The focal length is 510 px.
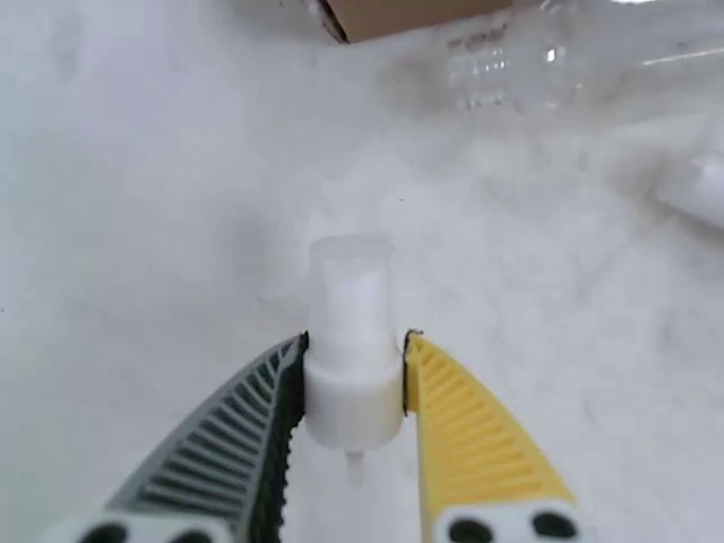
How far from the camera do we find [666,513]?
0.169m

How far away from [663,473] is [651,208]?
0.088m

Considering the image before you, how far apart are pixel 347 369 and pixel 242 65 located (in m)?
0.144

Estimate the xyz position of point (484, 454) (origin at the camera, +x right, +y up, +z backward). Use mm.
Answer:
(22, -33, -95)

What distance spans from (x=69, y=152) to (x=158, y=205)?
0.048 metres

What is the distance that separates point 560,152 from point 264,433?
0.142 meters

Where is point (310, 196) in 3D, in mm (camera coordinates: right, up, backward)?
(-21, 30, -199)

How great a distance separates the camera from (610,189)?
0.582 ft

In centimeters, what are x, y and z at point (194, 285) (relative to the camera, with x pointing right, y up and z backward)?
(-7.0, -0.5, -21.1)

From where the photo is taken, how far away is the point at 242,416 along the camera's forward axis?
0.103m

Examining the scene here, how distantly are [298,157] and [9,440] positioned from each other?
0.593 feet

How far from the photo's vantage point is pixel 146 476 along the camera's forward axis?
85mm

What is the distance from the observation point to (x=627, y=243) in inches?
6.92

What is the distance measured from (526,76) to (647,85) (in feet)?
0.132

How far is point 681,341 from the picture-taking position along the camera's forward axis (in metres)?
0.171

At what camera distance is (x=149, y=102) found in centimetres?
21.3

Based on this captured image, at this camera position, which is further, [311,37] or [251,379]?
[311,37]

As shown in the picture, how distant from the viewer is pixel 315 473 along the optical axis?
7.80 inches

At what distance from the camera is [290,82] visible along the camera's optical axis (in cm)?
20.1

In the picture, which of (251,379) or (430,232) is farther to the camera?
(430,232)

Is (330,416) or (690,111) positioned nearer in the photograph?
(330,416)
